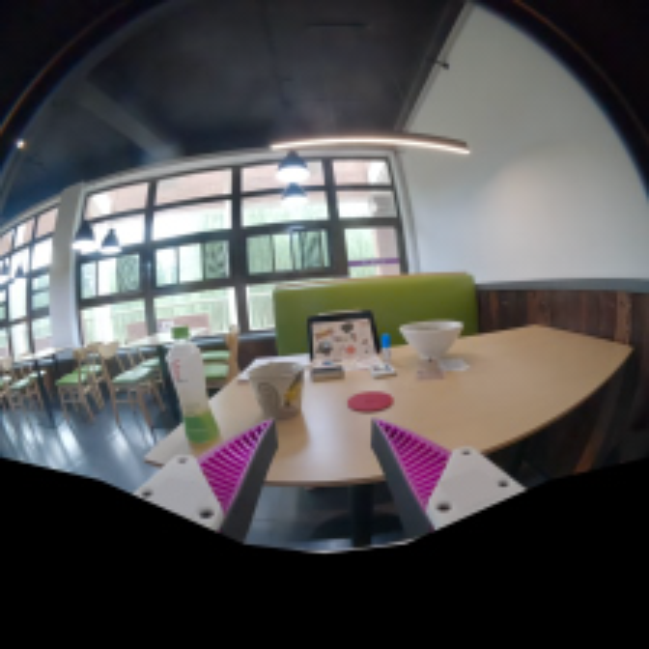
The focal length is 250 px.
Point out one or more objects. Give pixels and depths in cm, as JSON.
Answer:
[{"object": "red round coaster", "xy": [369, 401], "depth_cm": 47.4}, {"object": "white bowl", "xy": [433, 343], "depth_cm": 65.3}, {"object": "small light cup", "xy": [282, 380], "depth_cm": 42.0}, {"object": "green sofa", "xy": [392, 296], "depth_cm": 145.9}, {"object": "wooden table", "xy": [508, 378], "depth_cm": 44.8}, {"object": "green label", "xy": [201, 427], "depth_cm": 34.5}]

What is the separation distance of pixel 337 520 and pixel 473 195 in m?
2.401

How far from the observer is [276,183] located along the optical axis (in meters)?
3.183

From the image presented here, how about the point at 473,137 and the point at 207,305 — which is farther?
the point at 207,305

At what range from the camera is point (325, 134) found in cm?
109.5

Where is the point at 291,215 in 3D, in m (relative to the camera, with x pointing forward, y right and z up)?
(3.262, -0.464, 1.482)

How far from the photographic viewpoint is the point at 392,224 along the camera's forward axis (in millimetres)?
3408

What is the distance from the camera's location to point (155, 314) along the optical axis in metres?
2.978

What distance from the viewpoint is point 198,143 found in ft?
7.819

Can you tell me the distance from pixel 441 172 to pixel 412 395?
7.987ft

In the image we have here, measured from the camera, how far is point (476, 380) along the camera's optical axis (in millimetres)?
481

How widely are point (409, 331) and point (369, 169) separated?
3554 mm

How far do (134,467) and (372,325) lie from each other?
1.864 meters

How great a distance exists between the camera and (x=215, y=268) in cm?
313.5

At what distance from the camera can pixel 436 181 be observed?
2161 mm

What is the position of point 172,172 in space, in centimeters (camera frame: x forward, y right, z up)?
(269.2, -223.7, 221.5)

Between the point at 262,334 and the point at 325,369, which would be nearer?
the point at 325,369

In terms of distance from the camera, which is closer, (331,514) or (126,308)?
(331,514)
